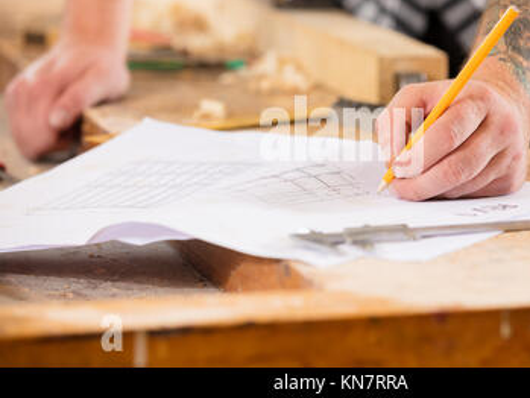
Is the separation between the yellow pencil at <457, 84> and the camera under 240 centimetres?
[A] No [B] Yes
B
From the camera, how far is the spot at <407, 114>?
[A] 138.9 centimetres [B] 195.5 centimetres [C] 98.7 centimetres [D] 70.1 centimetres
C
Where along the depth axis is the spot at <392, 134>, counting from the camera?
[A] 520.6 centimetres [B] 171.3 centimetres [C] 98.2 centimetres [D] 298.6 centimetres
C
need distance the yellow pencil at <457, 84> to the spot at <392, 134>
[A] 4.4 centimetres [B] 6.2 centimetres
B
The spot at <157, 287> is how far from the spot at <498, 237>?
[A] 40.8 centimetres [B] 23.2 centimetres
B
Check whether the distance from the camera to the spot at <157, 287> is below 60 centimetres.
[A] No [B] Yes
A
